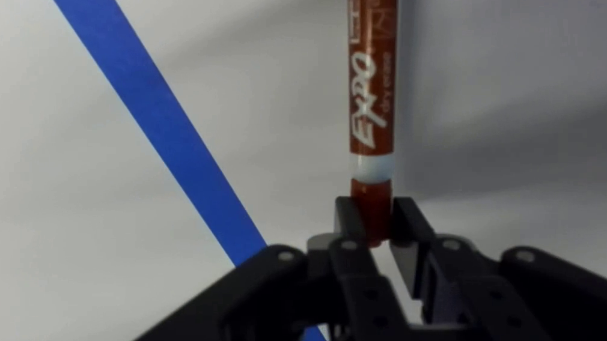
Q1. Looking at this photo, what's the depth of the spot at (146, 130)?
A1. I'd say 20.0 cm.

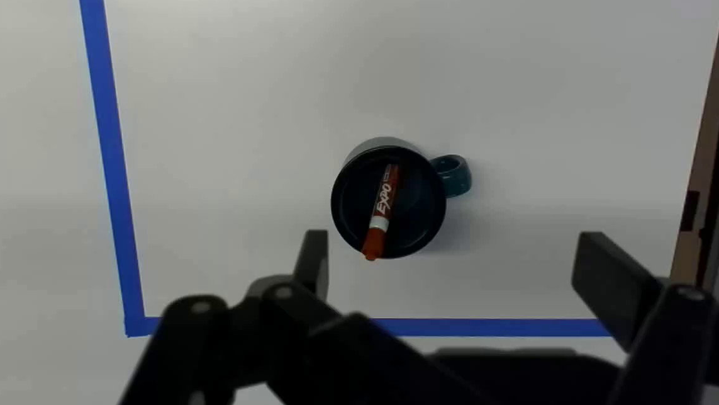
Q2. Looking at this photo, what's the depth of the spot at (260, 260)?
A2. I'd say 52.5 cm.

